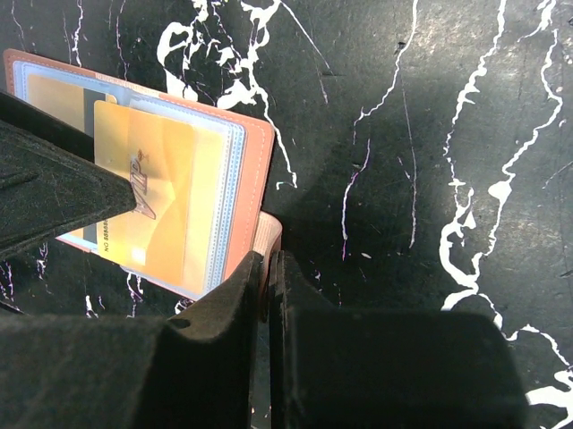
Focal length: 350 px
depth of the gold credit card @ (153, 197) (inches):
6.8
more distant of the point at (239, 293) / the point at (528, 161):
point at (528, 161)
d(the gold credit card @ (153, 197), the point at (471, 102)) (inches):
5.6
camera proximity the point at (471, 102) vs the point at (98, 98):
point at (471, 102)
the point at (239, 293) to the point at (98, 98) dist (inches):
5.3
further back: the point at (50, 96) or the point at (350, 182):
point at (50, 96)
